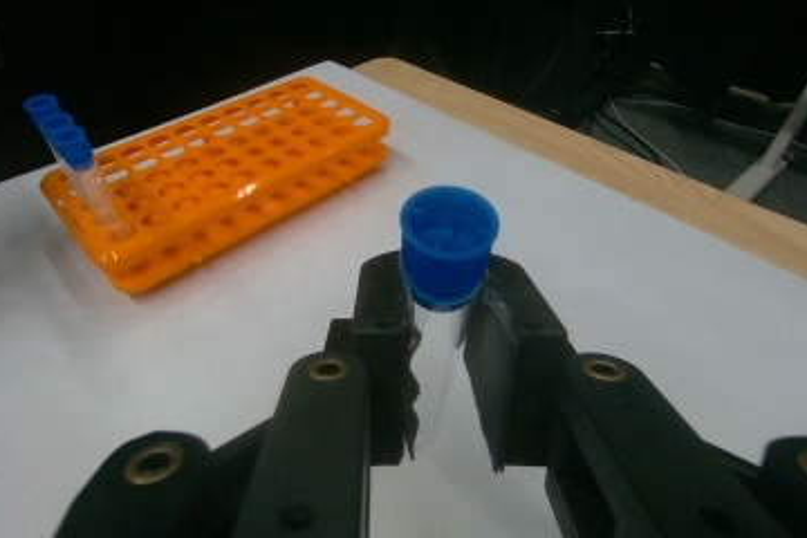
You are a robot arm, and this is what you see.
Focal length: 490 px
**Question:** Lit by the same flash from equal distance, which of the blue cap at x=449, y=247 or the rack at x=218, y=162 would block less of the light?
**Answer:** the blue cap

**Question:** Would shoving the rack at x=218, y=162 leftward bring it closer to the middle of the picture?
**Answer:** no

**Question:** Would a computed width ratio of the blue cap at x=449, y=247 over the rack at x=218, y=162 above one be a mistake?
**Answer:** yes

